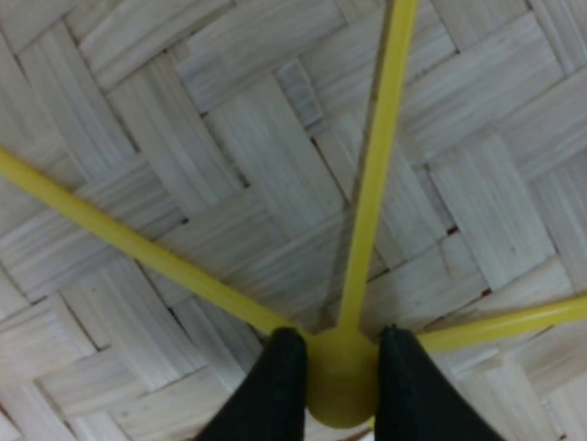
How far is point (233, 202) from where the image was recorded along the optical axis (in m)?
0.124

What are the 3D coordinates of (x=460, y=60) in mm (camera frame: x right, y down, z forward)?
(31, -30, 115)

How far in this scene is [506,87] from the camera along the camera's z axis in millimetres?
116

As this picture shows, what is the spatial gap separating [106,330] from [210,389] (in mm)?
25

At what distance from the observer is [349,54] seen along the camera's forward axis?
11.5cm

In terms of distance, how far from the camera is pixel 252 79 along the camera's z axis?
4.63 inches

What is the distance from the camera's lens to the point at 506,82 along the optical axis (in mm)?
115

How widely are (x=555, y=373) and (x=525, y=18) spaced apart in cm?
7.4

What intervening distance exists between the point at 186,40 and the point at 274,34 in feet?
0.053

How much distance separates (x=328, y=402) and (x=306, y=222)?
34mm

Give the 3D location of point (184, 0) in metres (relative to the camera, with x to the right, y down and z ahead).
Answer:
(-0.020, -0.040, 0.114)

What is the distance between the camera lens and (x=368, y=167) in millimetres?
119

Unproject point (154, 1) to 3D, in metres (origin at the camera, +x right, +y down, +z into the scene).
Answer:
(-0.025, -0.039, 0.114)

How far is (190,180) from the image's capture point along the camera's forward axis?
0.124m

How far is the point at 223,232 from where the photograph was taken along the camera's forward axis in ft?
0.413

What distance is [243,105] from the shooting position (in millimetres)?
119

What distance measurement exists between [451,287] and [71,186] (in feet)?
0.259

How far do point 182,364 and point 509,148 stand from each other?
0.265 feet
